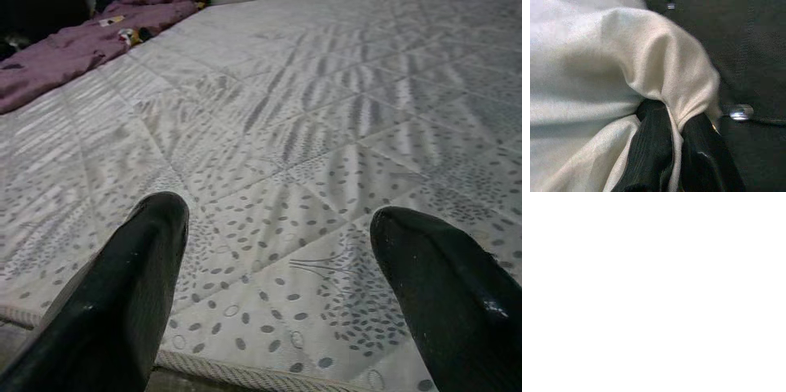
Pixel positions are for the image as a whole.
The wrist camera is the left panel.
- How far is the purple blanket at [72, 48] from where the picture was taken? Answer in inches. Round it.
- 38 inches
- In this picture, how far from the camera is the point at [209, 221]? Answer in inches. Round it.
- 12 inches
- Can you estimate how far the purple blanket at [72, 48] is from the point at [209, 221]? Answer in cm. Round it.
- 96 centimetres
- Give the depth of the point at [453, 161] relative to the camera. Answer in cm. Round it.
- 33 centimetres
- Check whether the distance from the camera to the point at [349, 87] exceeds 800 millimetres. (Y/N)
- N
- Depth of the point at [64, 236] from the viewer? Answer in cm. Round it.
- 33 centimetres
